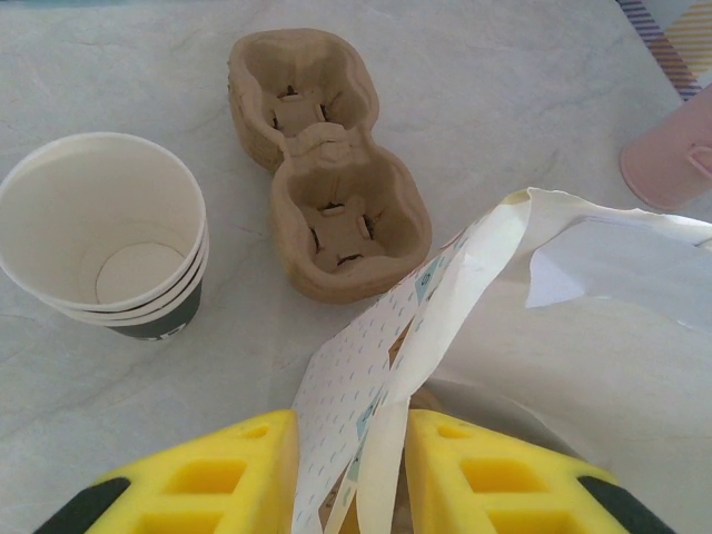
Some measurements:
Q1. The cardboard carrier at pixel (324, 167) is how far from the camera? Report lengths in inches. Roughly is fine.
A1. Around 12 inches.

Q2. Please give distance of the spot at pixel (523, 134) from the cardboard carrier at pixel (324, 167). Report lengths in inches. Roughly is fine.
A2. Around 11 inches.

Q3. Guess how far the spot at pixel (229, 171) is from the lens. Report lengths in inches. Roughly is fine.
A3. Around 15 inches.

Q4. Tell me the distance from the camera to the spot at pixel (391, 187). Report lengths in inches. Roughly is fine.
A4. Around 13 inches.

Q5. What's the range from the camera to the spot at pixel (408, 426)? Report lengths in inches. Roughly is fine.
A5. Around 3 inches.

